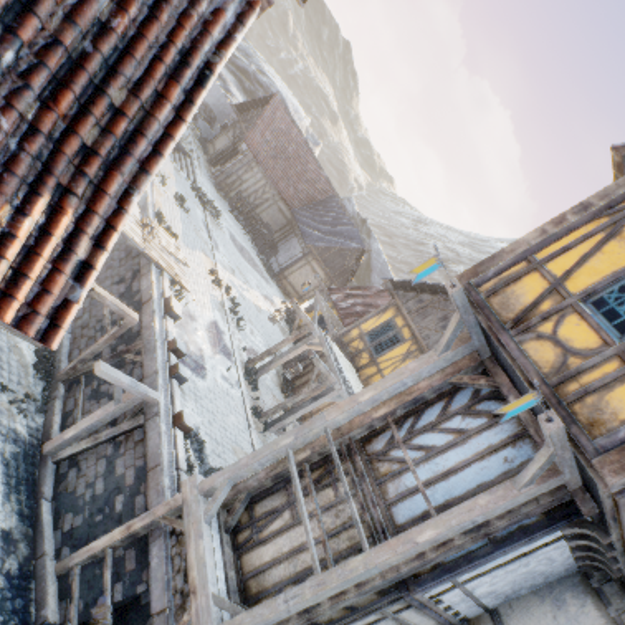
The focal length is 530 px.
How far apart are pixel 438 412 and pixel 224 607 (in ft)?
16.0

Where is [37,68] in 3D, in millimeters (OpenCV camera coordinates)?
(-1950, -1686, 4101)

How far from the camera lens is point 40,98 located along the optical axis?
418 centimetres

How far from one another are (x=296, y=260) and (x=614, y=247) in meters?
26.9

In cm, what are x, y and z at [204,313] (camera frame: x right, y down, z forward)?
(-378, 17, 1886)

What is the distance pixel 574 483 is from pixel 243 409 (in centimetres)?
1170

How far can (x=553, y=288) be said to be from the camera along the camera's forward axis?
7.45 meters

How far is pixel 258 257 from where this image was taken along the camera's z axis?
33669mm

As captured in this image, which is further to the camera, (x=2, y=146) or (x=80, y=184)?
(x=80, y=184)

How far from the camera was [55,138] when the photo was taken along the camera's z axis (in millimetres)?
4302

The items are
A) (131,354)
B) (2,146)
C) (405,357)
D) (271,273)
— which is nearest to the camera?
(2,146)

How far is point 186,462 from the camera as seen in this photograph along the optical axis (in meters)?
11.6

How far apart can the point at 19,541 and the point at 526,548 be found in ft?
32.1

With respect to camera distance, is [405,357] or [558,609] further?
[405,357]

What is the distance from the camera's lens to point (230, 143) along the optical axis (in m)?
36.1

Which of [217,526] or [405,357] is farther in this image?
[405,357]

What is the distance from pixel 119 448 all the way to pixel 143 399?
52.1 inches

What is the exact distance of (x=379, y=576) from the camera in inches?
295

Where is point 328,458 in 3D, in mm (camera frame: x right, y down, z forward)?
(309, 2833, 9784)

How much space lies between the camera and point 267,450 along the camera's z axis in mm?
9420

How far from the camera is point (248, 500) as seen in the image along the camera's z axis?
9.91m

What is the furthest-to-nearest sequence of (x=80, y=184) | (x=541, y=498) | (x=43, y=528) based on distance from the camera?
(x=43, y=528) > (x=541, y=498) > (x=80, y=184)

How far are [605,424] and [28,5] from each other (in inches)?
259
